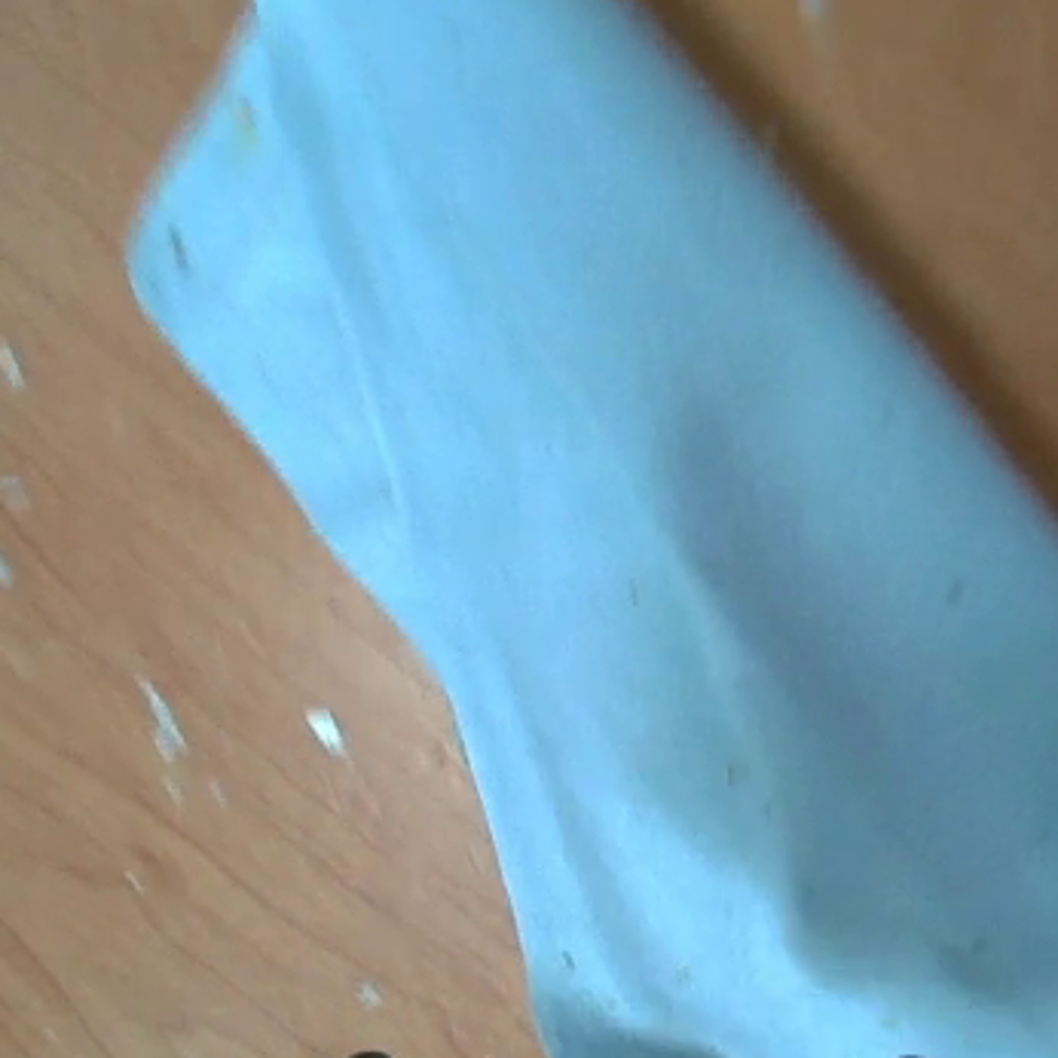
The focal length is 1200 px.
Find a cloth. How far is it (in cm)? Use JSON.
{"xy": [851, 793], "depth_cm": 11.1}
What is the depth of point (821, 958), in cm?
11.6
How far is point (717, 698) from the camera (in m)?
0.115
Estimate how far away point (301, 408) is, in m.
0.132
